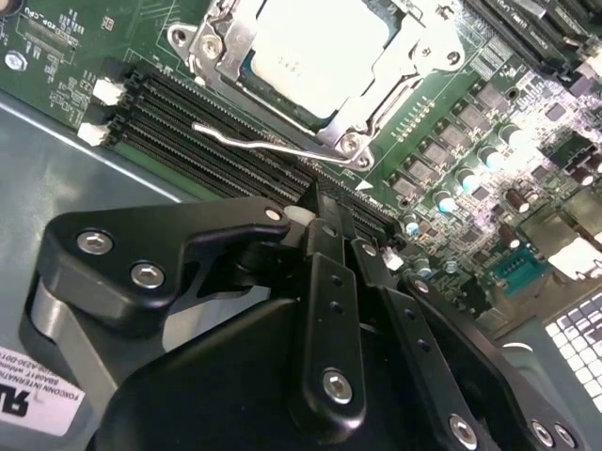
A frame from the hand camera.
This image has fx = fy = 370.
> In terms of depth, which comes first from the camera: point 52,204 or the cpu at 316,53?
the cpu at 316,53
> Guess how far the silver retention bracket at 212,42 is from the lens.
14.4 cm
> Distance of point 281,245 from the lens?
11.3 cm
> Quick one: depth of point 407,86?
15.3 cm
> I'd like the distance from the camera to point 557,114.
16.3 cm
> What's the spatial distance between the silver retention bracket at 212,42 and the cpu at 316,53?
4.1 cm
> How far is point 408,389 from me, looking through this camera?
7.5 cm
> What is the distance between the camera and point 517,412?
8.3 cm
